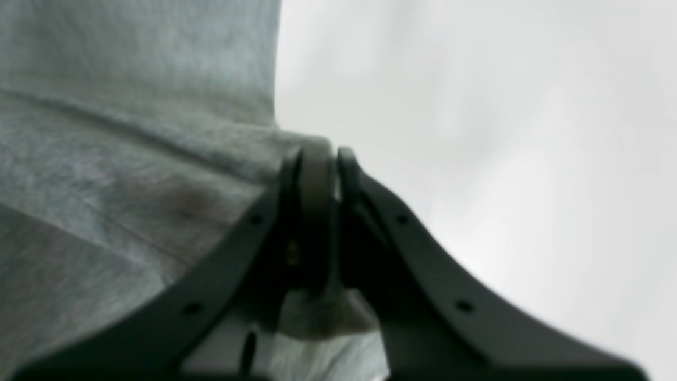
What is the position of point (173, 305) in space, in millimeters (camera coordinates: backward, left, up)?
(-58, 29, -20)

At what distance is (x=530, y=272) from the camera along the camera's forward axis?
8.53 inches

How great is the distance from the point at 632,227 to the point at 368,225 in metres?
0.236

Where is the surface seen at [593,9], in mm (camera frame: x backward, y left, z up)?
(-220, -168, 119)

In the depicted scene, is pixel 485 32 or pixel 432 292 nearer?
pixel 432 292

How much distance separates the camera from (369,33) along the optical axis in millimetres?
201

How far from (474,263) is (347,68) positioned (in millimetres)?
143

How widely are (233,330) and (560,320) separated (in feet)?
0.770

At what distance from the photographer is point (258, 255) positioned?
73 mm

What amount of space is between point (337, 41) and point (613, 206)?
0.211 metres

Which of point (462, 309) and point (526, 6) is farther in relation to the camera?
point (526, 6)

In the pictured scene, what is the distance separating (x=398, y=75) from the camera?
0.668 ft

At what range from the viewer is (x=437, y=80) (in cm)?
20.7

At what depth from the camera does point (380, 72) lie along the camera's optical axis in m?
0.202

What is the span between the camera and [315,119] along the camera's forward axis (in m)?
0.195

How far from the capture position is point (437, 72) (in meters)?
0.208

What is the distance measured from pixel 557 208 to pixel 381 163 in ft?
0.395

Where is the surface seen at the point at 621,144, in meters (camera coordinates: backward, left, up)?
(-0.224, -0.188, 0.031)

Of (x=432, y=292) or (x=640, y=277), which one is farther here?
(x=640, y=277)

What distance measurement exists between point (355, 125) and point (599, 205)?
171 mm

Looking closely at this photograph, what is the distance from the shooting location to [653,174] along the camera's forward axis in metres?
0.228
